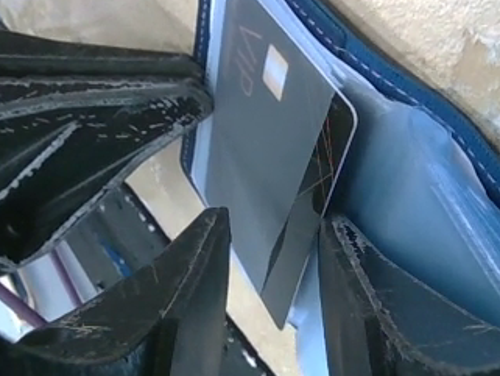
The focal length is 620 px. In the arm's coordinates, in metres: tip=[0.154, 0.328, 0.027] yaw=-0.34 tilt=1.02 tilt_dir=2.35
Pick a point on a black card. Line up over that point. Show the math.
Black card: at (259, 131)
Spot straight below the gripper: (284, 216)
Error right in the picture ≈ -0.012 m
Error up in the picture ≈ 0.017 m
Picture right, in the arm's axes = (cos(yaw), sin(yaw)) = (cos(-0.34), sin(-0.34)) = (0.943, -0.333)
Picture up, in the arm's axes = (-sin(yaw), cos(yaw)) = (0.333, 0.943)
Move = error right × picture right + error up × picture up = -0.012 × (0.943, -0.333) + 0.017 × (0.333, 0.943) = (-0.006, 0.020) m
Goal = tip + move = (0.154, 0.328) + (-0.006, 0.020) = (0.148, 0.348) m
Distance to move = √((-0.006)² + 0.020²) = 0.021 m
Lined up before moving (within 0.02 m)? 0.021 ≥ 0.02, so no
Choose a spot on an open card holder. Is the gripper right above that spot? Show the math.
Open card holder: at (472, 226)
Spot straight below the gripper: (284, 216)
Error right in the picture ≈ 0.052 m
Error up in the picture ≈ 0.026 m
Picture right, in the arm's axes = (cos(yaw), sin(yaw)) = (cos(-0.34), sin(-0.34)) = (0.943, -0.333)
Picture up, in the arm's axes = (-sin(yaw), cos(yaw)) = (0.333, 0.943)
Move = error right × picture right + error up × picture up = 0.052 × (0.943, -0.333) + 0.026 × (0.333, 0.943) = (0.058, 0.007) m
Goal = tip + move = (0.154, 0.328) + (0.058, 0.007) = (0.212, 0.335) m
Distance to move = √(0.058² + 0.007²) = 0.058 m
Lined up (within 0.02 m)? 0.058 ≥ 0.02, so no
